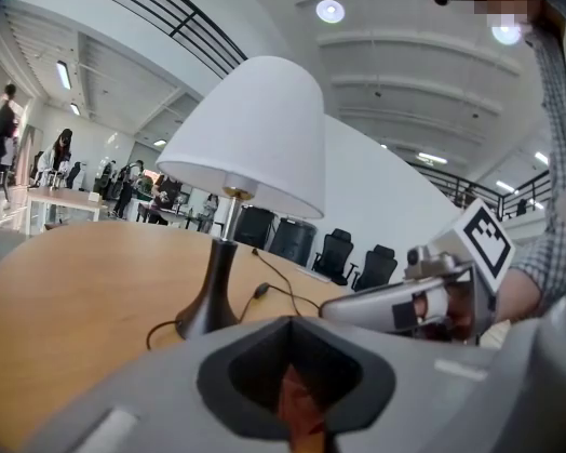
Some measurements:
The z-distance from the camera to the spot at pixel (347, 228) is 257 centimetres.
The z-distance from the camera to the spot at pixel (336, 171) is 283 centimetres.
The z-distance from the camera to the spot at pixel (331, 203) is 276 centimetres.
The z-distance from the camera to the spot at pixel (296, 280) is 57 centimetres.
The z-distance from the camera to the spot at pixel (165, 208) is 233 centimetres.
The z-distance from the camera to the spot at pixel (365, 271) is 219 centimetres.
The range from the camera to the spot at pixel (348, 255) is 243 centimetres.
